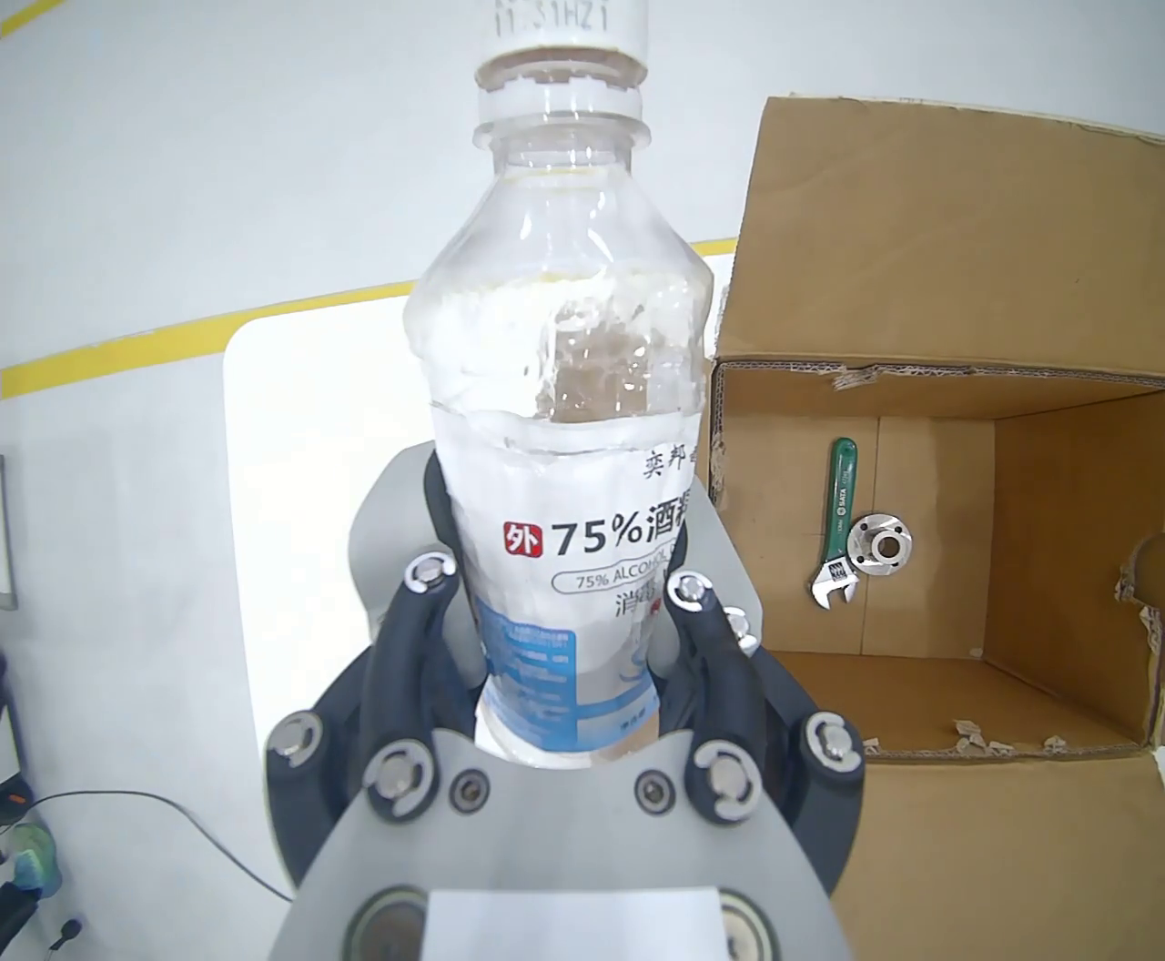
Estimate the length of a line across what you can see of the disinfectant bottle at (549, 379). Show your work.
Actual size ≈ 5.4 cm
Edges: (422, 370), (703, 392)
Apparent size = √((703 - 422)² + (392 - 370)²) = 282 px
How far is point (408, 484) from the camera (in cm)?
10.8
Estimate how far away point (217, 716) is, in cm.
112.1
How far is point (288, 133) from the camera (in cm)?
108.5
